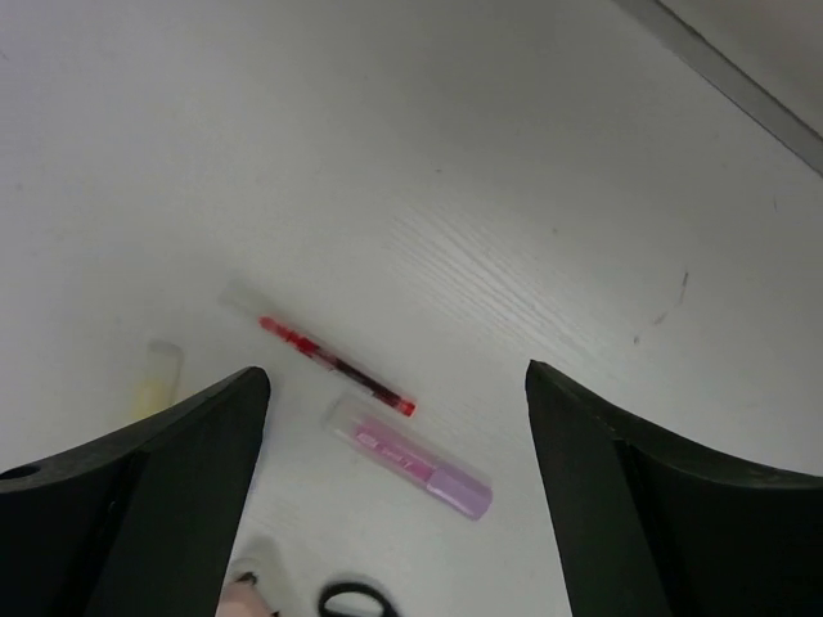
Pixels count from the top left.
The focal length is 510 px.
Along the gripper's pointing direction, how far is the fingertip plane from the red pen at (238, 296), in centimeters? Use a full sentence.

The fingertips would come level with the red pen at (238, 296) after a forward move of 13.5cm.

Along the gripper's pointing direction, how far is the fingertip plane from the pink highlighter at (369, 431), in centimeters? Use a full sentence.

The fingertips would come level with the pink highlighter at (369, 431) after a forward move of 6.8cm.

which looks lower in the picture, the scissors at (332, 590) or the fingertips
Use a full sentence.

In the picture, the scissors at (332, 590) appears lower than the fingertips.

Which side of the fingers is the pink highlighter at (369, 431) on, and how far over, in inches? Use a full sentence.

The lateral offset of the pink highlighter at (369, 431) from the gripper fingertips is 0.9in left.

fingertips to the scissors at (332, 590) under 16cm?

no

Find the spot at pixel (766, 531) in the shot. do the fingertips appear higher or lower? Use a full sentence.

In the shot, the fingertips appear higher than the spot at pixel (766, 531).

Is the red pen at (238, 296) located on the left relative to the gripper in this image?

yes

